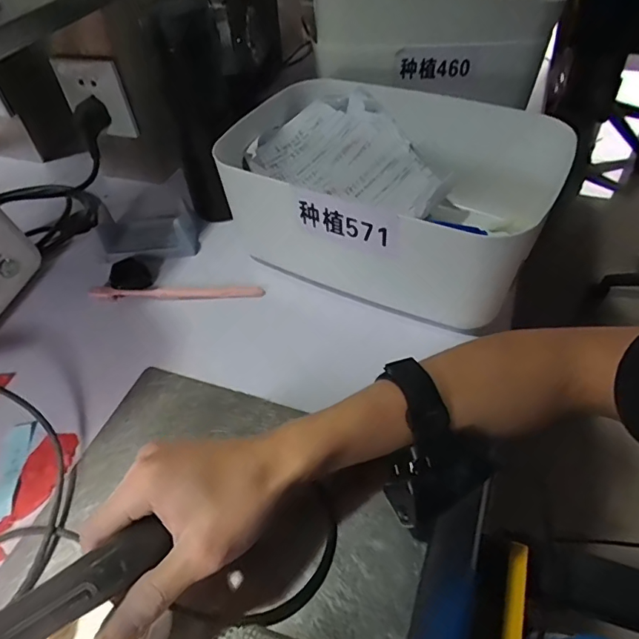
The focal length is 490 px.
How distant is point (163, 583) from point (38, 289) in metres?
0.36

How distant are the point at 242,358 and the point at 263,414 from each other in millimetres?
98

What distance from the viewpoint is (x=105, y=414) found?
16.16 inches

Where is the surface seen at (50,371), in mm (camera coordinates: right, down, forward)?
(-241, 46, 444)

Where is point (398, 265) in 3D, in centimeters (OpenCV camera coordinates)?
(6.5, -4.5, 40.4)

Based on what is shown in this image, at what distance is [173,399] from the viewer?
16.18 inches

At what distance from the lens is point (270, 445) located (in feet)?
0.97

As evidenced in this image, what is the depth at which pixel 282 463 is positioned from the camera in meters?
0.29

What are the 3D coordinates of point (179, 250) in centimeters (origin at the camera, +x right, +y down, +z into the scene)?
(-15.0, -7.4, 53.2)

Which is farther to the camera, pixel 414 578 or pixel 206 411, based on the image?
pixel 206 411

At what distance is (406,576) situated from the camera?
314 millimetres

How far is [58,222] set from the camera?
0.57 m

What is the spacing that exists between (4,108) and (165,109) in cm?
29.9

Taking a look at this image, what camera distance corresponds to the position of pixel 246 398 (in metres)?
0.41

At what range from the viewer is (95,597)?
0.770 feet

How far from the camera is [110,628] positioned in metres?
0.24

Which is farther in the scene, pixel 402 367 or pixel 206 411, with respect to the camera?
pixel 206 411

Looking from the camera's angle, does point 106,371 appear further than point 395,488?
Yes

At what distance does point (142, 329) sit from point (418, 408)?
28.1cm

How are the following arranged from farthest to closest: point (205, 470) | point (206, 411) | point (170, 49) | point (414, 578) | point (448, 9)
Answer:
point (448, 9)
point (170, 49)
point (206, 411)
point (414, 578)
point (205, 470)

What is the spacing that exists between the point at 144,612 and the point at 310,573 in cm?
10.9

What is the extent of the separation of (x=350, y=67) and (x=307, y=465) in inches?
19.81

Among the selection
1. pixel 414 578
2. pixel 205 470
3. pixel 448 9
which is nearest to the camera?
pixel 205 470
